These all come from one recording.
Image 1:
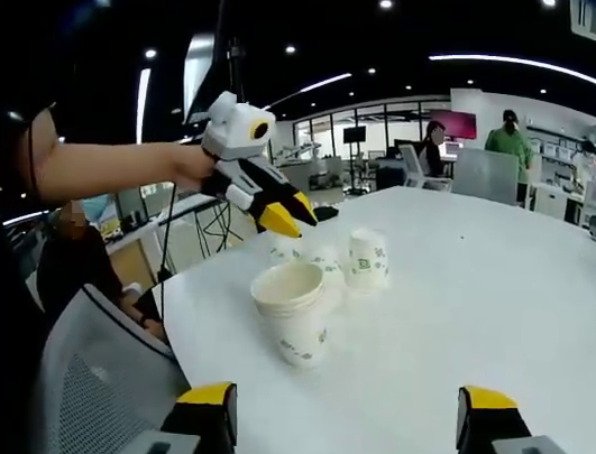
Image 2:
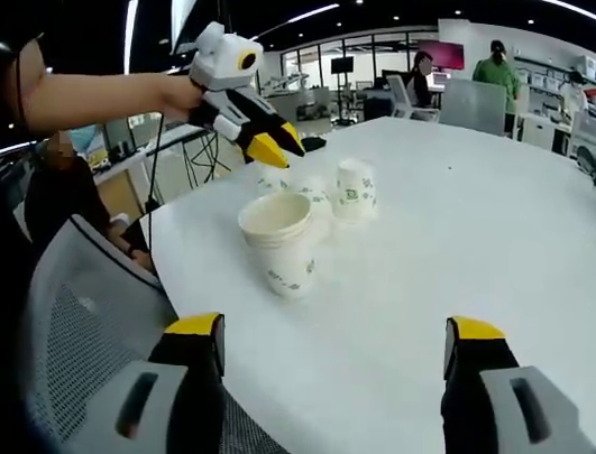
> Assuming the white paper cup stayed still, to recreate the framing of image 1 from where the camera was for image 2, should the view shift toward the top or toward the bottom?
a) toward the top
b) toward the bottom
a)
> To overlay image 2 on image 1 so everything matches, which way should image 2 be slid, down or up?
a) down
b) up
a)
